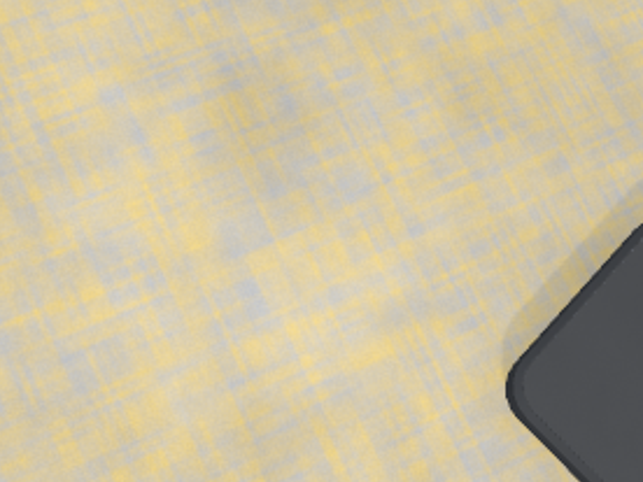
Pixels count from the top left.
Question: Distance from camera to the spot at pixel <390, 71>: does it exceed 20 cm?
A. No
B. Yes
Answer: B.

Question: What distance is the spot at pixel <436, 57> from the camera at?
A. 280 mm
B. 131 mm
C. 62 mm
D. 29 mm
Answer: A.

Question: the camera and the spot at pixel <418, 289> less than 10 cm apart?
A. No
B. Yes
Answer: A.

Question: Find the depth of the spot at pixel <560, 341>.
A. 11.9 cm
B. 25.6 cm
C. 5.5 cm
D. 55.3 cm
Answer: B.

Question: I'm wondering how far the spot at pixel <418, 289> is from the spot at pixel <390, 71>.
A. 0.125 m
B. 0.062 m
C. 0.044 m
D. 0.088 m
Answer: B.

